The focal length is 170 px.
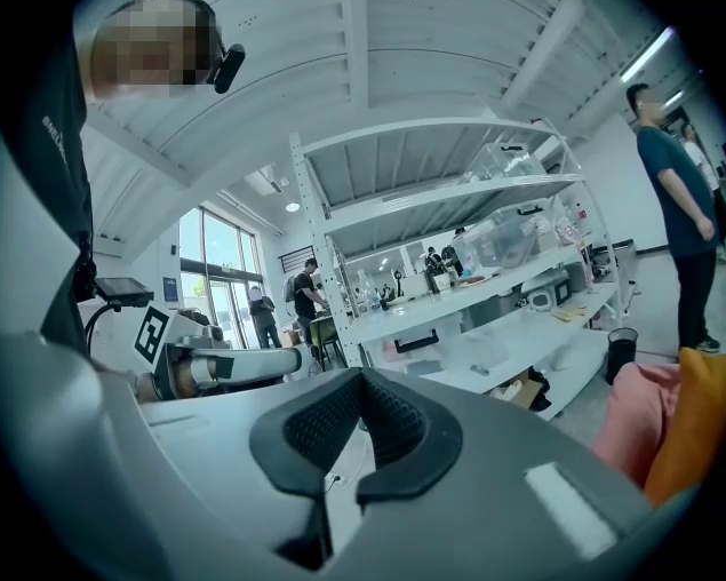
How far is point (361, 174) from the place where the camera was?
0.987 m

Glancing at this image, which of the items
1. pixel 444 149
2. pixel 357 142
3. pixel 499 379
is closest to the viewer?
pixel 499 379

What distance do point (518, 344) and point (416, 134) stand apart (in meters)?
1.257

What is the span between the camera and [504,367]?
62.0 centimetres

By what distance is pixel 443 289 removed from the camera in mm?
806

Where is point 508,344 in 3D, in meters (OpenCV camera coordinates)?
(0.807, 0.307, 0.785)

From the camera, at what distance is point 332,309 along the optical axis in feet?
2.011

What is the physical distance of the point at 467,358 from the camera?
714mm

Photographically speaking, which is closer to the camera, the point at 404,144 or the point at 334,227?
the point at 334,227

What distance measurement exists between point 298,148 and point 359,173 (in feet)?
1.425

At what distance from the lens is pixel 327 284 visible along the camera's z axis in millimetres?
620

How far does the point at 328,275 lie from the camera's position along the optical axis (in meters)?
0.621

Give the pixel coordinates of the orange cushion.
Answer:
(695, 422)

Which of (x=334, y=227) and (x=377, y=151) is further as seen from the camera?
(x=377, y=151)

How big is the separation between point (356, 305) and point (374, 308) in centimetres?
39.9

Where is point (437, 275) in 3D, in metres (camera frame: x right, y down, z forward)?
(0.377, -0.077, 0.838)

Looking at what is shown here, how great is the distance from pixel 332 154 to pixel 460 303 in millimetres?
919

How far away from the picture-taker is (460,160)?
101.0 cm
